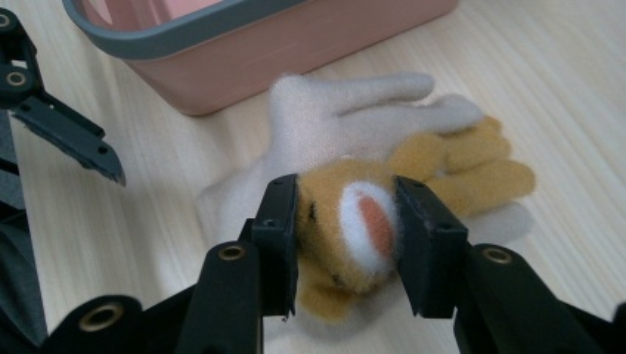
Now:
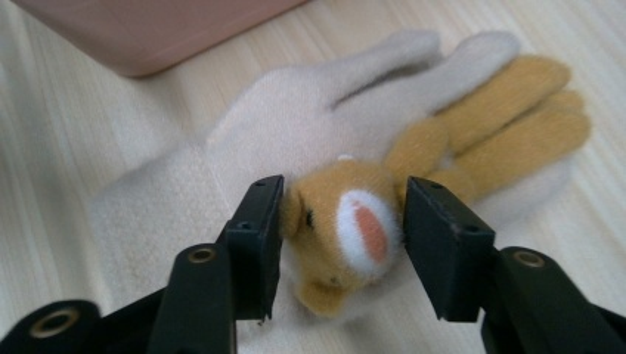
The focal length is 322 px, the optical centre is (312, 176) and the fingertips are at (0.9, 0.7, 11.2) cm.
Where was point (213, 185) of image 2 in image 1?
[248, 202]
